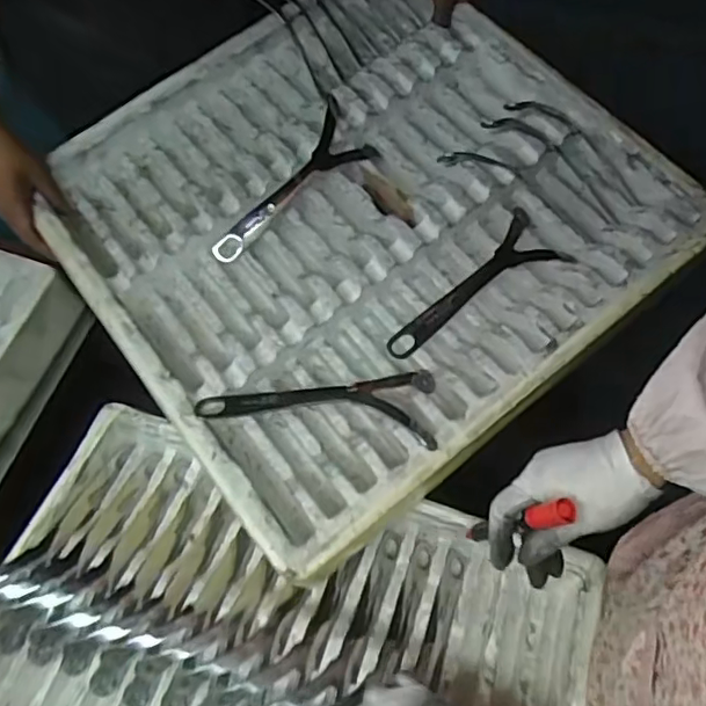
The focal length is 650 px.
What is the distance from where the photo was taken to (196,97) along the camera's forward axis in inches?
30.55

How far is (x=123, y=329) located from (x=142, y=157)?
24.7cm

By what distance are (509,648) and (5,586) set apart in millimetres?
477

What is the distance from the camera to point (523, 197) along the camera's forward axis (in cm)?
67.6

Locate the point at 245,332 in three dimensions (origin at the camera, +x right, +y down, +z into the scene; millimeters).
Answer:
(-117, -23, 713)

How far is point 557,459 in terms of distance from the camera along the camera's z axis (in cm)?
47.6

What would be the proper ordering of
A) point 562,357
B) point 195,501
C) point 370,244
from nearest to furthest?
point 562,357 < point 370,244 < point 195,501

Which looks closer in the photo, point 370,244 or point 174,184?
point 370,244

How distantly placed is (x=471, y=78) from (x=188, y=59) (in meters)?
0.326

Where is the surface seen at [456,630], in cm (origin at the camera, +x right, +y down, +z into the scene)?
(9.7, 25.8, 61.0)

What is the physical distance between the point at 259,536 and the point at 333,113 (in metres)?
0.457

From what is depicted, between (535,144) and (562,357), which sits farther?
(535,144)

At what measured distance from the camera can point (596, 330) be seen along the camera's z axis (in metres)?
0.588

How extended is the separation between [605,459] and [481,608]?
265mm

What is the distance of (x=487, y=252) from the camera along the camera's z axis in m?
0.680

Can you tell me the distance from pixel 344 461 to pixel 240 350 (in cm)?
14.8

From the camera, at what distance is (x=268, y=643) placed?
62.2 centimetres

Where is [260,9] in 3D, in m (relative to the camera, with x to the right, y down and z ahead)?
(-0.106, -0.392, 0.743)

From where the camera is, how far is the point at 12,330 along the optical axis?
728 mm

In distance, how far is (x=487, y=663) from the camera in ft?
1.944

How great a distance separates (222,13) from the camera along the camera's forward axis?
72.3 centimetres

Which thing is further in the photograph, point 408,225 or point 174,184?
point 174,184

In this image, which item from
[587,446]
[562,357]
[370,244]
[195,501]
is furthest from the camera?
[195,501]
